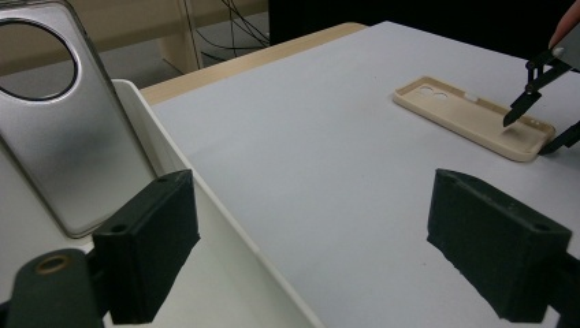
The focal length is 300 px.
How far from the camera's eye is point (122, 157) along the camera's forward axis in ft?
0.811

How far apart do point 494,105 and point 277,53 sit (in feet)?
1.206

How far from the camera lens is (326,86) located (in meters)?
0.425

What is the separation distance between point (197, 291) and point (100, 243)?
163 mm

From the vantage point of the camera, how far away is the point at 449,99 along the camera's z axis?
39.5 centimetres

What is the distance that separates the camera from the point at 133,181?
0.257 metres

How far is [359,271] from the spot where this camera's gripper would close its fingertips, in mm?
131

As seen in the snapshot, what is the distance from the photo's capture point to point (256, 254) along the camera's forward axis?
0.123 metres

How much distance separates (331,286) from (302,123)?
0.200m

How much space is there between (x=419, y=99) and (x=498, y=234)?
365mm

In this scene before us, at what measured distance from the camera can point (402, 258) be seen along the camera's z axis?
0.223m

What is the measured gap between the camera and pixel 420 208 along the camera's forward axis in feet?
0.852

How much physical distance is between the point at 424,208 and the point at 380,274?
0.080 m

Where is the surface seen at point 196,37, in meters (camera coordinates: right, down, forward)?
(-0.524, -0.712, 1.660)

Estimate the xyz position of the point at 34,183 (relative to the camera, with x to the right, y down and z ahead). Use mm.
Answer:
(-183, 14, 212)

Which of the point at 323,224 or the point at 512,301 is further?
the point at 323,224

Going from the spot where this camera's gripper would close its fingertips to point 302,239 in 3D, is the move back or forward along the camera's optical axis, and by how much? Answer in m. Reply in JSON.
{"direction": "forward", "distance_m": 0.123}

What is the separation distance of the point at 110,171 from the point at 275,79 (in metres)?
0.271

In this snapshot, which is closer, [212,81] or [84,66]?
[84,66]

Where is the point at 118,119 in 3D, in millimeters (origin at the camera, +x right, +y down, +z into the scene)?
(-139, -36, 239)

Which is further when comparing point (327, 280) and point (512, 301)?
point (327, 280)

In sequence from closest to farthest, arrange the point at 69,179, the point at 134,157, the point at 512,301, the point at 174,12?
1. the point at 512,301
2. the point at 69,179
3. the point at 134,157
4. the point at 174,12

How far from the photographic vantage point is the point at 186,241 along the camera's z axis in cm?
9.1

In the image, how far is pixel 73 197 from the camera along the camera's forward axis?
22.7 cm

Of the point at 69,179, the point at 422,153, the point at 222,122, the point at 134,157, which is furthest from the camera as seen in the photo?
the point at 222,122

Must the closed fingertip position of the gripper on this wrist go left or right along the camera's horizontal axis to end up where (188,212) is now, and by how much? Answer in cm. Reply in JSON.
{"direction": "left", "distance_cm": 4.1}

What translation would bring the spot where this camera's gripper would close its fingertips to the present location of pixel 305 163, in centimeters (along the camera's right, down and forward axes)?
(0.7, -0.8, 19.0)
